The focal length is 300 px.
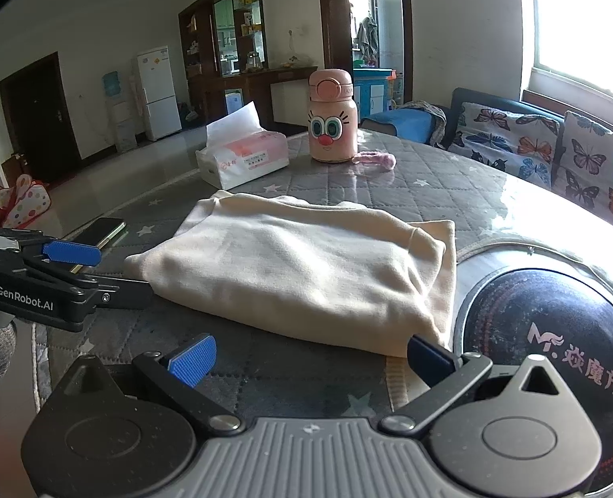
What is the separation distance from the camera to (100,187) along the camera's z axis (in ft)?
8.59

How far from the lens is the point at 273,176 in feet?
1.40

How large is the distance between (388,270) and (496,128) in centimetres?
150.1

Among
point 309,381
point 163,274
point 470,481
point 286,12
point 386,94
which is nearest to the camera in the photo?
point 470,481

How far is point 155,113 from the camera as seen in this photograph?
3.36 meters

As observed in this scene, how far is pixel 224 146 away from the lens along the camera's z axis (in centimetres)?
38.2

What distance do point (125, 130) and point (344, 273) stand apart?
445.0cm

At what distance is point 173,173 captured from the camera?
252.2cm

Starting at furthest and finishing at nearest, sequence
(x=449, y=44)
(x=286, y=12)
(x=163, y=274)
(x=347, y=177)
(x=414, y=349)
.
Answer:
1. (x=286, y=12)
2. (x=449, y=44)
3. (x=347, y=177)
4. (x=163, y=274)
5. (x=414, y=349)

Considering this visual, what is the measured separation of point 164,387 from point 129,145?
4.52 m

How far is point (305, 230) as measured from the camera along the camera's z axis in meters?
0.27

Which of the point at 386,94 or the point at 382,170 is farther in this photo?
the point at 386,94

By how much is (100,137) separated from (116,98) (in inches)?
23.69

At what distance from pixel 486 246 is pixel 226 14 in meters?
4.18

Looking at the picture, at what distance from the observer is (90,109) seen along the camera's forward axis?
3013 millimetres

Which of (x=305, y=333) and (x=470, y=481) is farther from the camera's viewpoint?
(x=305, y=333)

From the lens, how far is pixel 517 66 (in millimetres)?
1111

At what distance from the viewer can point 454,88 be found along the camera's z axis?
146.8 cm

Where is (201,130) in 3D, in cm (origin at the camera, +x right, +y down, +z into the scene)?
(-138.0, -156.6, 353.6)

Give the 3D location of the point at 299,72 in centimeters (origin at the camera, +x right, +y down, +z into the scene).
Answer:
(-5.9, -143.6, 210.7)

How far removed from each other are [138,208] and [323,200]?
0.898ft

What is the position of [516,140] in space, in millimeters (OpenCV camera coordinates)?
(1041, -556, 1139)

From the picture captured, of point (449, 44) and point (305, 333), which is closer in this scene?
point (305, 333)
